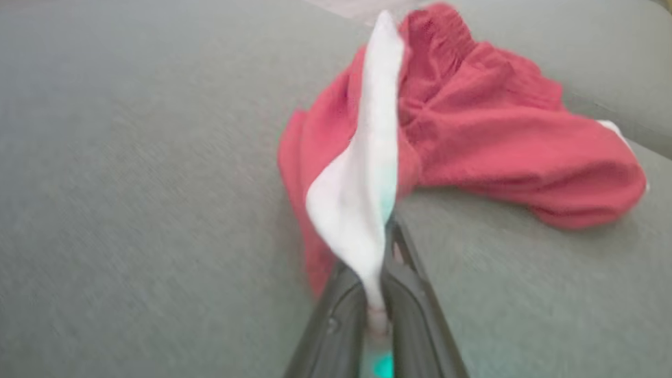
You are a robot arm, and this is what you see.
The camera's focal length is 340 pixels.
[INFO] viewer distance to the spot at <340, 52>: 35.4 cm
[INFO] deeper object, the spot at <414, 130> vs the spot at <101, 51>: The spot at <101, 51>
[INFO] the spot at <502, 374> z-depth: 14.0 cm
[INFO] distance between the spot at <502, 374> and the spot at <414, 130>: 14.0 cm
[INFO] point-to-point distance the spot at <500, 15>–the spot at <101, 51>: 60.7 cm
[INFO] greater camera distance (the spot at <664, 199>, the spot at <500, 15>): The spot at <500, 15>
